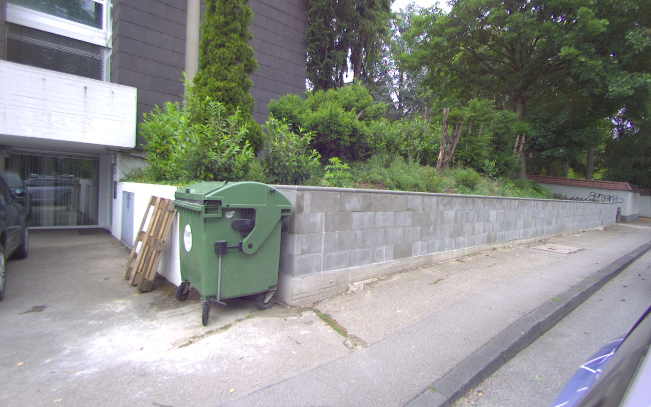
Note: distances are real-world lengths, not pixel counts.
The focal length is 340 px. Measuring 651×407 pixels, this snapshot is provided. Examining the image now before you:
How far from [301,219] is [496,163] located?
12.4 metres

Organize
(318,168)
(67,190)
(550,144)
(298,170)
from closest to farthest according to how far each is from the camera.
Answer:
(298,170), (318,168), (67,190), (550,144)

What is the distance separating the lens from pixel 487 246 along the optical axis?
24.8 ft

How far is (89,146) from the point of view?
26.0 ft

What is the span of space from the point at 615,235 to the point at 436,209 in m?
10.3

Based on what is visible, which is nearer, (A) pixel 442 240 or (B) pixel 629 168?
(A) pixel 442 240

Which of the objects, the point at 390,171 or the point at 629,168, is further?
the point at 629,168

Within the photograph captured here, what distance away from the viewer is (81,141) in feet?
23.2

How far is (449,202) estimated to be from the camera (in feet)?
20.9

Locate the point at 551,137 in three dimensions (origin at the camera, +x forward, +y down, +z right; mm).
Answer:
(17337, -3087, 11864)

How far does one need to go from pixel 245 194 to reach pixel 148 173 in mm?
5058

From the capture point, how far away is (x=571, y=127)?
17119 millimetres

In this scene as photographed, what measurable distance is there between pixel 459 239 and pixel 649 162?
872 inches

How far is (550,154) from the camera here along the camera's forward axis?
19.2 meters

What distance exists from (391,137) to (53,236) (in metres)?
9.57

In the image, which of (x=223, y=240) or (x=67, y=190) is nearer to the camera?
(x=223, y=240)

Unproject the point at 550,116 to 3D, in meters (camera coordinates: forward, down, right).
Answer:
(17.76, -4.20, 12.07)

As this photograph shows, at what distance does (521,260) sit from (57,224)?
453 inches

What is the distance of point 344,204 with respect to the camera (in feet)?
15.0

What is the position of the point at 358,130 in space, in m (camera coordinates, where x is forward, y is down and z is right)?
(7.50, -1.47, 0.83)

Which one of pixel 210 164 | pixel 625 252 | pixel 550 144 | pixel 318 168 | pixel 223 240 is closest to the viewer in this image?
pixel 223 240

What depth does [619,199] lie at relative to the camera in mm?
19702

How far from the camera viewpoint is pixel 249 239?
3.55 metres
